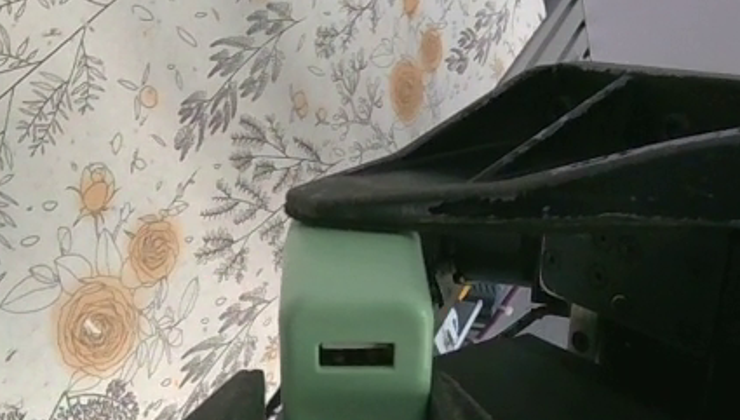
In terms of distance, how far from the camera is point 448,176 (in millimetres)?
155

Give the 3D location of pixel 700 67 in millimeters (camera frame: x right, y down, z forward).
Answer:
(307, -131, 716)

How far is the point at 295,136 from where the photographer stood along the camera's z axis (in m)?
0.400

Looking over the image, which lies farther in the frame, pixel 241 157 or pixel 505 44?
pixel 505 44

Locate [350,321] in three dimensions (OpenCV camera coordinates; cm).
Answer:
(-0.3, 1.8, 12.1)

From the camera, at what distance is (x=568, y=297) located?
0.195 m

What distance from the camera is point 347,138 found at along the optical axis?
0.437 metres

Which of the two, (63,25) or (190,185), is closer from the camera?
(63,25)

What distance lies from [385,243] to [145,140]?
0.207 meters

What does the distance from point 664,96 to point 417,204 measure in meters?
0.064

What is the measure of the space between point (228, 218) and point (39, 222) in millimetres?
100

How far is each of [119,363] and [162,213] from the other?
2.64 inches

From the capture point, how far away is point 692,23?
695 millimetres

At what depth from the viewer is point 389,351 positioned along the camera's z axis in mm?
125

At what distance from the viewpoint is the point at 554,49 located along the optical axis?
0.685m

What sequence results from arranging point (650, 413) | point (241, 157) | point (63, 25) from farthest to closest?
point (241, 157), point (63, 25), point (650, 413)

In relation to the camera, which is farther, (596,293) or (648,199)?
(596,293)

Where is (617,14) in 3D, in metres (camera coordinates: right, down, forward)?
(0.231, -0.181, 0.726)

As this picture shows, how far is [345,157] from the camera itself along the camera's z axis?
43.6 centimetres

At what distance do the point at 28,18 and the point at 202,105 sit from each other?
0.088 meters

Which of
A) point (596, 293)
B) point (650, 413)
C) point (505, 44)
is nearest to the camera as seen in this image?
point (650, 413)

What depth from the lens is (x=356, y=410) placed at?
0.414 ft

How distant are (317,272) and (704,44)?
67.4 centimetres
